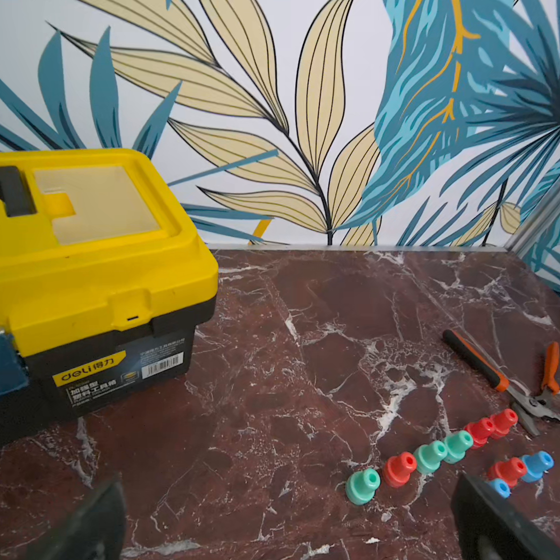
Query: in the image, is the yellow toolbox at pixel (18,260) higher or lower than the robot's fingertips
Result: higher
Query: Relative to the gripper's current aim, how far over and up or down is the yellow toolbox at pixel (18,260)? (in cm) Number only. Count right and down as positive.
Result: [-16.7, -1.4]
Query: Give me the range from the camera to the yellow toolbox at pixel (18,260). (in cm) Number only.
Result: 20.7
